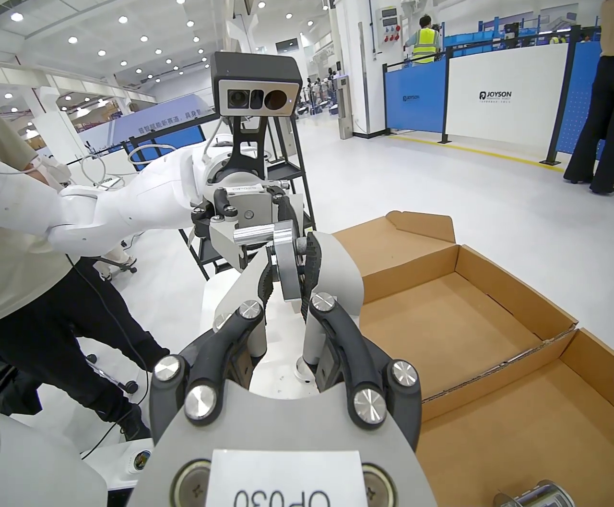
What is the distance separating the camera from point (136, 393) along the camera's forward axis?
119.9cm

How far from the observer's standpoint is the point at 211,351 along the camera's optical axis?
75 millimetres

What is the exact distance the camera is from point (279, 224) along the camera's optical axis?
0.131 metres

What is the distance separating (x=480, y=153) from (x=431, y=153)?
1.861 feet

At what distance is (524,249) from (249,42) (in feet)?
19.998

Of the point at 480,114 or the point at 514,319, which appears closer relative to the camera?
the point at 514,319

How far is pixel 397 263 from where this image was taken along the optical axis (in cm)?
44.5

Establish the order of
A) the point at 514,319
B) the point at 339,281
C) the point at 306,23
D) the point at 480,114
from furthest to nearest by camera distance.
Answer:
the point at 306,23 → the point at 480,114 → the point at 514,319 → the point at 339,281

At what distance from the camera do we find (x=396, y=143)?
370.0cm

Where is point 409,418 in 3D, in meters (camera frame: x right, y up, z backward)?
(0.032, -0.046, -0.062)

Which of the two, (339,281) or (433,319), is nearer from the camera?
(339,281)

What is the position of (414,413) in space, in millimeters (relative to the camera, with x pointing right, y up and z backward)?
(34, -45, -64)

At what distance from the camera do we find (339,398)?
0.063m

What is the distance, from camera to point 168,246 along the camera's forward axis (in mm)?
2665

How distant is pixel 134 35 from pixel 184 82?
114.8cm

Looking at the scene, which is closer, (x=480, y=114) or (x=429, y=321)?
(x=429, y=321)

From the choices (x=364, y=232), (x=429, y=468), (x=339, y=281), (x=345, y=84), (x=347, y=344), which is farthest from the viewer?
(x=345, y=84)

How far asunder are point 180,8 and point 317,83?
292.1cm

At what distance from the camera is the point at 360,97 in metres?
3.886

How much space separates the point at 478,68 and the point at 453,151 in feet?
3.337

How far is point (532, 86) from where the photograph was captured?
6.974 ft

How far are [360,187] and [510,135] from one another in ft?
6.447

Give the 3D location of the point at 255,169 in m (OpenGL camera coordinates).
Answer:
(-0.045, 0.093, -0.260)
